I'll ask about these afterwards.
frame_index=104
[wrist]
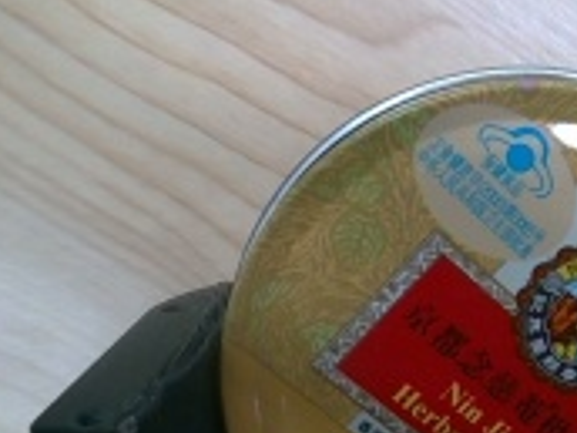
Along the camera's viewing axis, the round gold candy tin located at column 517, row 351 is 6.8 centimetres out.
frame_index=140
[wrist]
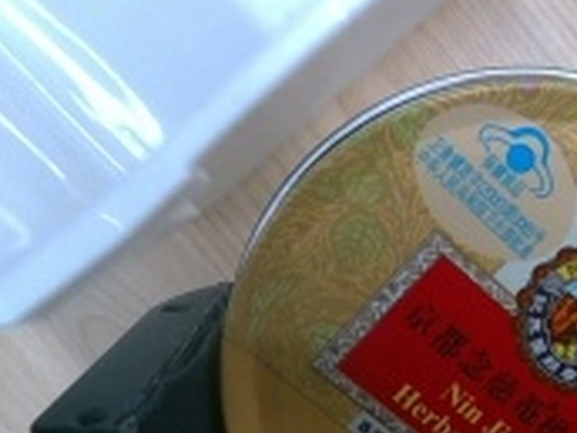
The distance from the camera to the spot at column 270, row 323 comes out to 7.1 centimetres.
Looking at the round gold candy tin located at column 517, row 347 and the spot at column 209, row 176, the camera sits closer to the round gold candy tin located at column 517, row 347.
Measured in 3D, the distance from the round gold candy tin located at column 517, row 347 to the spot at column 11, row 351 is 22.8 centimetres.
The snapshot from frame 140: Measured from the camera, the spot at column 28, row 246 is 26.1 centimetres away.
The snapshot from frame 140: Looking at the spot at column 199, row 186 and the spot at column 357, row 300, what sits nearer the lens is the spot at column 357, row 300.
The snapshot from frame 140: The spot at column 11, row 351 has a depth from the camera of 26.4 centimetres.
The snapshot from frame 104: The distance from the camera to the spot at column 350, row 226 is 6.8 centimetres.
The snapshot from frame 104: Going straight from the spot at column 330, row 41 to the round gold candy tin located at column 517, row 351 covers 10.6 centimetres.
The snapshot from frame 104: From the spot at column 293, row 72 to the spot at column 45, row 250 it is 6.8 centimetres.
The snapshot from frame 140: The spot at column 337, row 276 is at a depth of 6.9 centimetres.
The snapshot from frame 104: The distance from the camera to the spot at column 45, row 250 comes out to 17.7 centimetres.
